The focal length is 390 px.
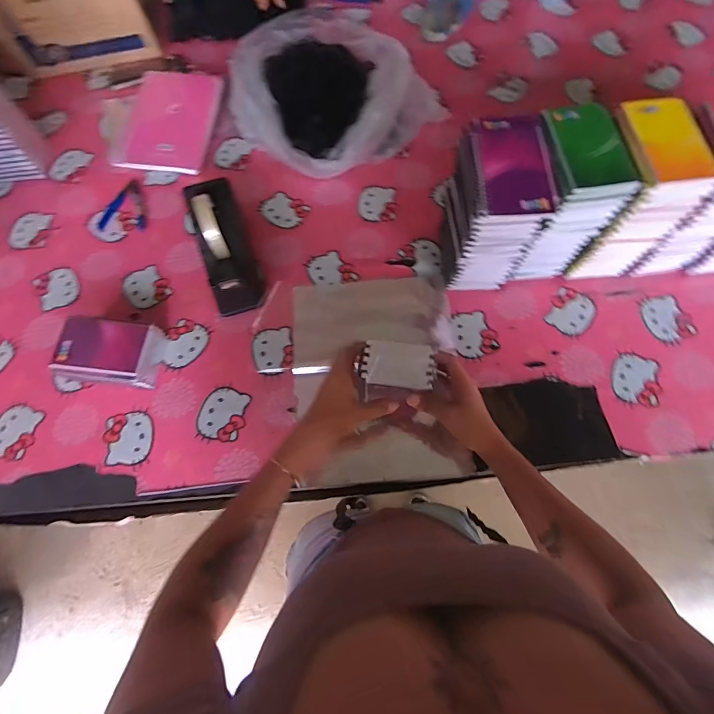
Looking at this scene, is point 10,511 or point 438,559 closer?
point 438,559

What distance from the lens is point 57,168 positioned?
779 mm

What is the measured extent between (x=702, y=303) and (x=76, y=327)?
1.006m

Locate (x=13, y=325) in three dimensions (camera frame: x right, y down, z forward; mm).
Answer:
(-580, -53, 664)

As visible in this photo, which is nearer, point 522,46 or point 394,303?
point 394,303

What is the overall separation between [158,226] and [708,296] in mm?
973

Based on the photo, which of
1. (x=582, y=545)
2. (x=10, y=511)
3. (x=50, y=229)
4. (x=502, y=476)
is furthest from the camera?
(x=50, y=229)

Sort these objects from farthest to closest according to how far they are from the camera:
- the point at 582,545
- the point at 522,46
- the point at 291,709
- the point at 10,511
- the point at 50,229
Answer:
the point at 522,46
the point at 50,229
the point at 10,511
the point at 582,545
the point at 291,709

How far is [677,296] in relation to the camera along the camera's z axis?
0.660 metres

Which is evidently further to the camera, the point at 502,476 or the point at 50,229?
the point at 50,229

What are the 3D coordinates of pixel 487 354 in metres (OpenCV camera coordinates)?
(0.210, -0.004, 0.634)

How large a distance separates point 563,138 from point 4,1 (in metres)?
1.036

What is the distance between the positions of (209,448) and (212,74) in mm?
744

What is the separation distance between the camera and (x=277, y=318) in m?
0.646

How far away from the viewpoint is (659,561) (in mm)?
1456

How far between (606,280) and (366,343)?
46.6cm

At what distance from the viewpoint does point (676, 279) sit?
0.670 metres

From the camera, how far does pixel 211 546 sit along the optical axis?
40.2 cm

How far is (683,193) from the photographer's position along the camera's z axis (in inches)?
20.41

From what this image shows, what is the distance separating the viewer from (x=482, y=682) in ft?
0.698

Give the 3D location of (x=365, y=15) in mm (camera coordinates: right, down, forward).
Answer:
(20, -786, 903)

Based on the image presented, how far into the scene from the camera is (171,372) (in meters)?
0.629

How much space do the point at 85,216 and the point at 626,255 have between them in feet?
3.129
